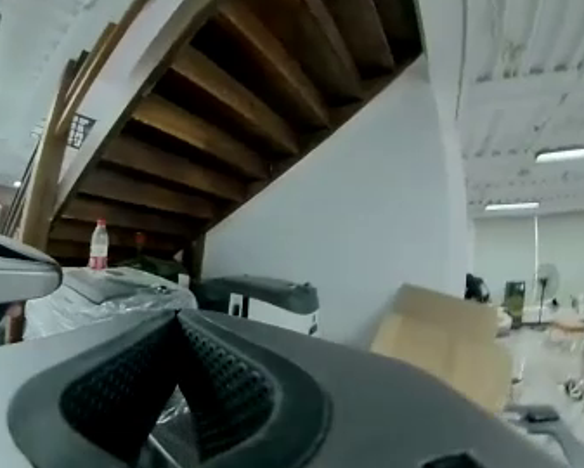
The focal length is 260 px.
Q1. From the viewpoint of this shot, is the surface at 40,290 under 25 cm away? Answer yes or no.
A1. yes

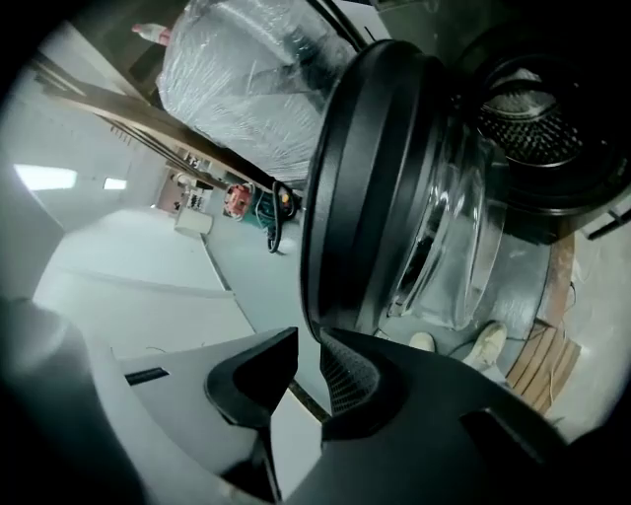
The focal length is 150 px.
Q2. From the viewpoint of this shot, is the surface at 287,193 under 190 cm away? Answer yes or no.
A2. yes

